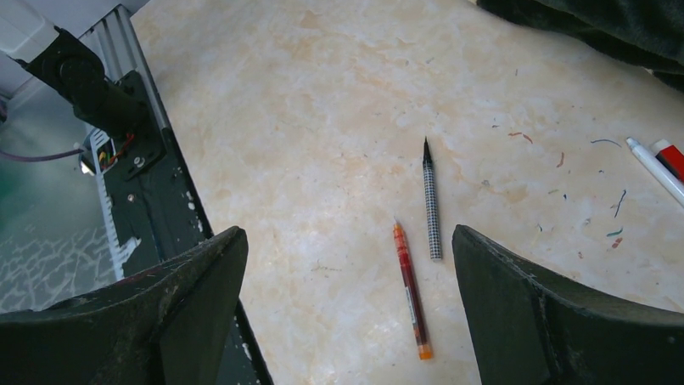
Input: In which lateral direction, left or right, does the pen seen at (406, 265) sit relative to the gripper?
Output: Right
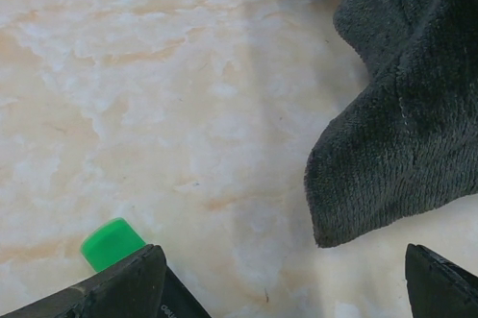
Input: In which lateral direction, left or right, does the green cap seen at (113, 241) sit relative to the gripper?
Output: Left
